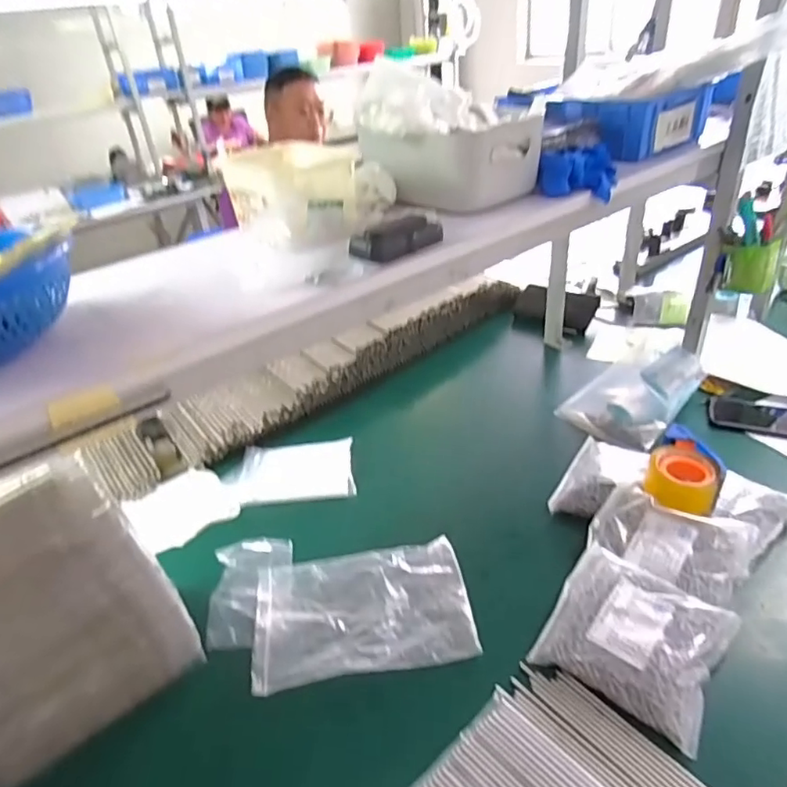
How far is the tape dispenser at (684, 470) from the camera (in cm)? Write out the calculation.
Opposite edges: (687, 429), (662, 506)
Actual span ≈ 12.4 cm
Span in pixels = √((687 − 662)² + (506 − 429)²) = 81 px
Focal length ≈ 570 px
Distance = focal length × actual span ÷ span in pixels = 570 × 12.4 ÷ 81 = 87.3 cm
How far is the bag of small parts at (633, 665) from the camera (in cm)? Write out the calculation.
Opposite edges: (532, 646), (701, 732)
Actual span ≈ 23.7 cm
Span in pixels = √((701 − 532)² + (732 − 646)²) = 190 px
Distance = focal length × actual span ÷ span in pixels = 570 × 23.7 ÷ 190 = 71.1 cm
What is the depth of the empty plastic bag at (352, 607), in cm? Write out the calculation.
Opposite edges: (252, 642), (470, 601)
Actual span ≈ 31.6 cm
Span in pixels = √((470 − 252)² + (642 − 601)²) = 222 px
Distance = focal length × actual span ÷ span in pixels = 570 × 31.6 ÷ 222 = 81.1 cm
